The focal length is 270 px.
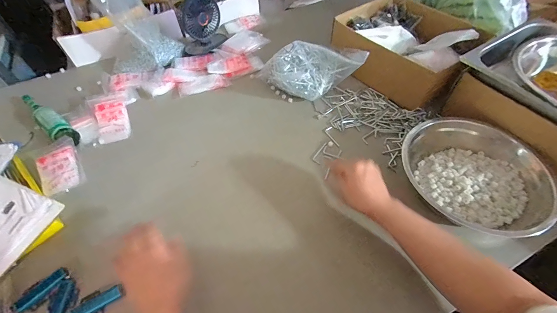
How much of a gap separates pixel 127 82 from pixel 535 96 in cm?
91.1

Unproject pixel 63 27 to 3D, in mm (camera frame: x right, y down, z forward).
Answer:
(-663, -399, 821)

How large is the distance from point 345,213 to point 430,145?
0.303 m

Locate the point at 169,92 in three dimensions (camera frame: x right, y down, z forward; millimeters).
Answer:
(-294, -173, 720)

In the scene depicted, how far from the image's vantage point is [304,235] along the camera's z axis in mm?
492

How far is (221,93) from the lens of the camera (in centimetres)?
70.9

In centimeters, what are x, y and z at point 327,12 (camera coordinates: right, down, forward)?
(20.1, -59.5, 109.5)

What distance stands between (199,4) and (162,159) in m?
0.468

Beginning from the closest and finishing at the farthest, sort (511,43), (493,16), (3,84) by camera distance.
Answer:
(511,43)
(493,16)
(3,84)

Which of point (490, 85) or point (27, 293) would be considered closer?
point (27, 293)

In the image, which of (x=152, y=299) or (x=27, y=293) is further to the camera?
(x=27, y=293)

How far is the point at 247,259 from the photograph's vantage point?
0.468 meters

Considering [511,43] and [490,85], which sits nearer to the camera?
[490,85]

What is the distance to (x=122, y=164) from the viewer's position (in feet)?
1.923

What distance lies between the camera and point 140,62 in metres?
0.769

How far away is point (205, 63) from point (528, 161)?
78.8 centimetres

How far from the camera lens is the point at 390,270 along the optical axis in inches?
17.65

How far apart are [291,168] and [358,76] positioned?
33.5 centimetres

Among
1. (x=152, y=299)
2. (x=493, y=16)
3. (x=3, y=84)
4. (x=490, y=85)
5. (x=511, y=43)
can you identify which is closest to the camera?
(x=152, y=299)

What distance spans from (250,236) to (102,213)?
0.983ft

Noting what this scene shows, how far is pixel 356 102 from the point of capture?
0.686m

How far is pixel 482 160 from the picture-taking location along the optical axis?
534mm

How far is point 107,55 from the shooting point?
2.740 feet
